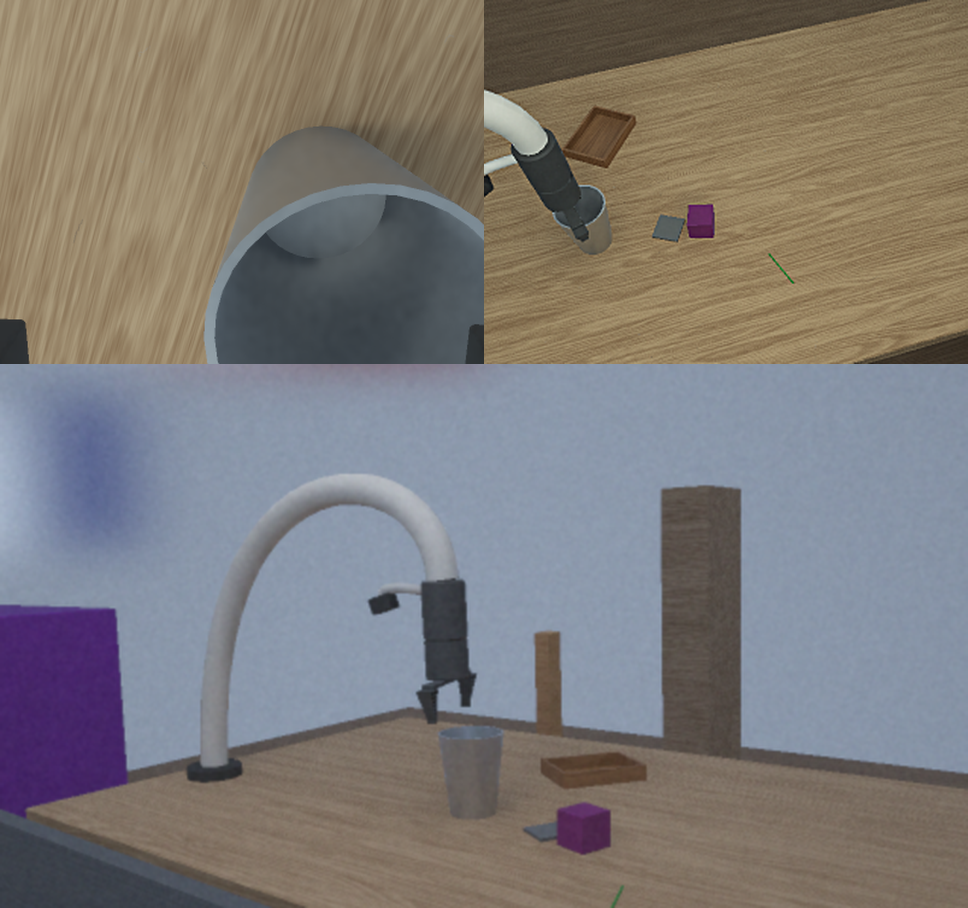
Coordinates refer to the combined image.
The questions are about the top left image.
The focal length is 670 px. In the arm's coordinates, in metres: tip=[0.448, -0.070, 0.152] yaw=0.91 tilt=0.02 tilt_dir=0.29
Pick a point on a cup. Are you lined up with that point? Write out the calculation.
Cup: at (360, 282)
Spot straight below the gripper: (245, 224)
Error right in the image ~ 0.049 m
Error up in the image ~ -0.043 m
Image right, in the arm's axes = (cos(yaw), sin(yaw)) = (cos(0.91), sin(0.91)) = (0.614, 0.790)
Image up, in the arm's axes = (-sin(yaw), cos(yaw)) = (-0.790, 0.614)
Move = error right * image right + error up * image up = 0.049 * (0.614, 0.790) + (-0.043) * (-0.790, 0.614) = (0.064, 0.012) m
Target = tip + move = (0.448, -0.070) + (0.064, 0.012) = (0.512, -0.058) m
Length of the move = sqrt(0.064**2 + 0.012**2) = 0.065 m
Lined up (within 0.02 m)? 0.065 >= 0.02, so no
